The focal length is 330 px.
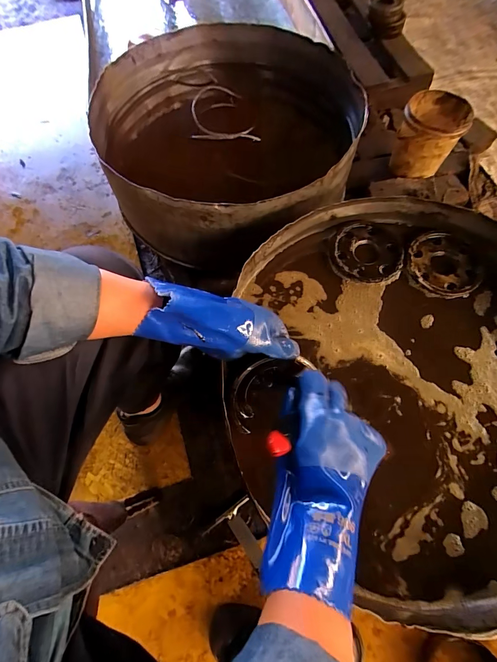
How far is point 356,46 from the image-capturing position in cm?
105.4

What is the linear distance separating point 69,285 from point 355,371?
0.385 meters

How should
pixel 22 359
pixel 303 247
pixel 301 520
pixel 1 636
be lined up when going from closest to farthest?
pixel 1 636 → pixel 301 520 → pixel 22 359 → pixel 303 247

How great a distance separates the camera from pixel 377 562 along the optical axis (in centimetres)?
40.1

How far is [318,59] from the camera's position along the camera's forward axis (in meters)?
0.710

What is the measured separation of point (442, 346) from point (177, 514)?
0.583m

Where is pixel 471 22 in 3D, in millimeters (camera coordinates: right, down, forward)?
(717, -994, 1074)

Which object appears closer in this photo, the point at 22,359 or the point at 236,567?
the point at 22,359

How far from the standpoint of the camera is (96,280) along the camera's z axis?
337 millimetres

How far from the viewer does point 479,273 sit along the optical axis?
0.527 metres

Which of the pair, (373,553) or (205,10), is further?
(205,10)

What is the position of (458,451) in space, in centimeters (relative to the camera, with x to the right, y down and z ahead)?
(28.2, 16.1, 44.8)

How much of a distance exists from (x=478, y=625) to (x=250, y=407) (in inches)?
12.95

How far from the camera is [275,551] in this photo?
0.914 feet

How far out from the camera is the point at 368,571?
39.9cm

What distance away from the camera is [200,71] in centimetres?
80.5

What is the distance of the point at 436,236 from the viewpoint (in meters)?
0.556

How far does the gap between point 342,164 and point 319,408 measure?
44.6cm

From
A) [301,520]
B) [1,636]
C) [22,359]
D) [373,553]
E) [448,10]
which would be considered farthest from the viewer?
[448,10]

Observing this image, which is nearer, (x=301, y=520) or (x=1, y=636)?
(x=1, y=636)

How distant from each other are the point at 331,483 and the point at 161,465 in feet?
1.673

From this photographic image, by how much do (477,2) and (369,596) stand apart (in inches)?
66.27

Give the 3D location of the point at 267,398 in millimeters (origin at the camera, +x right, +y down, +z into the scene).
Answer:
(27, 96, 477)
